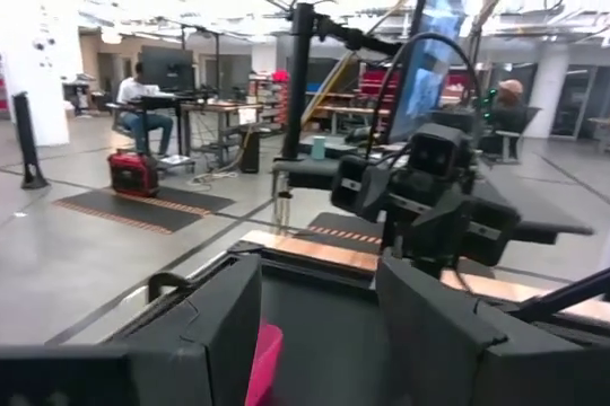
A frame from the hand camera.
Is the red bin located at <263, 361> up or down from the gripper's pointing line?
down

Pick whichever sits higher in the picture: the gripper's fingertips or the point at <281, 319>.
the gripper's fingertips

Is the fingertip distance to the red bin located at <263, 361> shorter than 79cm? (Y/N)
Y

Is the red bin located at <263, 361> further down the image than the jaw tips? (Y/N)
Y

